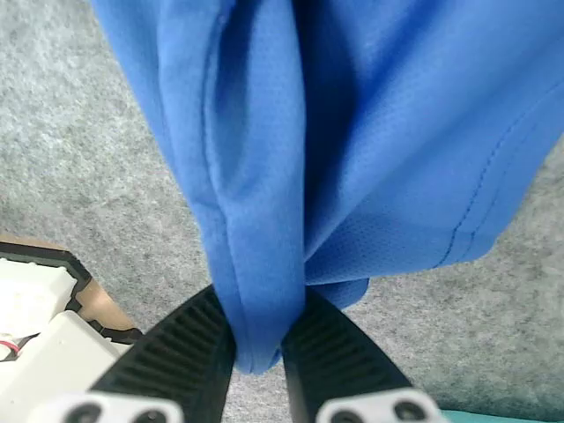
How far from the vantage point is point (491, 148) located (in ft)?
0.392

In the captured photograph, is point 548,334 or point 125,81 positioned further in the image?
point 548,334

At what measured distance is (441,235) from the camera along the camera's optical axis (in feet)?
0.435

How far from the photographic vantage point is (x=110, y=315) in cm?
21.5

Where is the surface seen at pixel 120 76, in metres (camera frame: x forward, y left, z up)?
(0.139, 0.059, 0.047)

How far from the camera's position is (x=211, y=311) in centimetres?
10.8

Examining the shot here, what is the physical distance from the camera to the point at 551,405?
0.616 feet

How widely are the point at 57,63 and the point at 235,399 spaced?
18.8 cm

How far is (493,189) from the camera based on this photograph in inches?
4.91

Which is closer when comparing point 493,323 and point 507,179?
point 507,179

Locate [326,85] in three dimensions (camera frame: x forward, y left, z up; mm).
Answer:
(112, -10, 36)

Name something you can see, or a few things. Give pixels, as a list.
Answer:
- blue shirt (352, 133)

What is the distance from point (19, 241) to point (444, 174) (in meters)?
0.189

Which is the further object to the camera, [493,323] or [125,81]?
[493,323]

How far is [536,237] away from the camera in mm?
145

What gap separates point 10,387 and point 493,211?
8.07 inches

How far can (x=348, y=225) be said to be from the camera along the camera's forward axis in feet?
0.427

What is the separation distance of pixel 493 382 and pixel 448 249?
94 mm
